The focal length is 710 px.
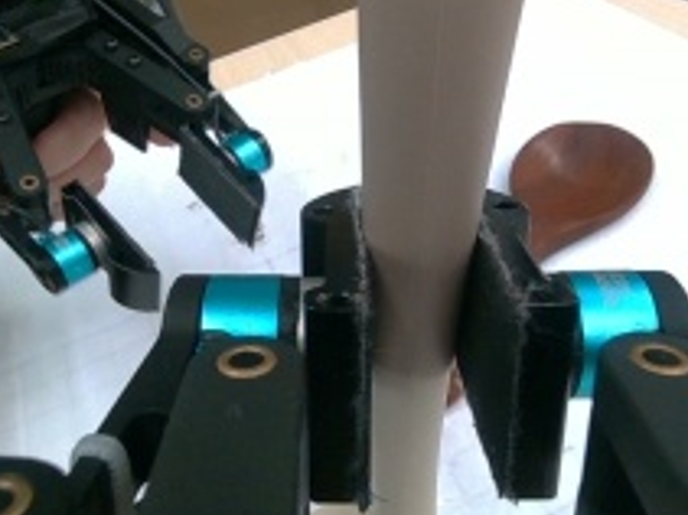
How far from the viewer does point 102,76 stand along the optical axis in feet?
0.801

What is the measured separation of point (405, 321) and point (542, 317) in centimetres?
2.2

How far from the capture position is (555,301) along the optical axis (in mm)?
81

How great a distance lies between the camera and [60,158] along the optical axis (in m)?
0.265

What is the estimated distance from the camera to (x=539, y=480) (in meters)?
0.088

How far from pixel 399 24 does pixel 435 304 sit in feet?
0.135

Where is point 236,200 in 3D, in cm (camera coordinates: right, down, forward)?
(-3.6, -1.9, 23.7)

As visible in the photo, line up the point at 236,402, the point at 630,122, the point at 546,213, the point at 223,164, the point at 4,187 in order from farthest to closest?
the point at 630,122 → the point at 546,213 → the point at 223,164 → the point at 4,187 → the point at 236,402

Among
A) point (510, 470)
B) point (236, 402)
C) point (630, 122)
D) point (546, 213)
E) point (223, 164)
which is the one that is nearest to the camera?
point (236, 402)

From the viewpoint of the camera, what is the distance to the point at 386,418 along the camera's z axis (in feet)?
0.407

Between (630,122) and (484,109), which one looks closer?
(484,109)

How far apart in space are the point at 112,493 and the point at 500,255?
5.2 cm

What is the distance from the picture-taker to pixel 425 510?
15.8cm

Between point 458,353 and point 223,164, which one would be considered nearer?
point 458,353

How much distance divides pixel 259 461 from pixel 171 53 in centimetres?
21.8

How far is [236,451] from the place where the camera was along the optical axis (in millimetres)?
58

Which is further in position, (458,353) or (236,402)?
(458,353)

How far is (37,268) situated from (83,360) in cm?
18.5

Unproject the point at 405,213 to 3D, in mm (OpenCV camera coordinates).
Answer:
(7, -5, 84)

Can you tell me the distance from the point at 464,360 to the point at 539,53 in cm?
46.0

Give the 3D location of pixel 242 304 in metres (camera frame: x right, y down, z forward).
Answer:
(-0.012, 0.006, 0.085)

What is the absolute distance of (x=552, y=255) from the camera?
36.8 centimetres

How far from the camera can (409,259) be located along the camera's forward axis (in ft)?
0.293
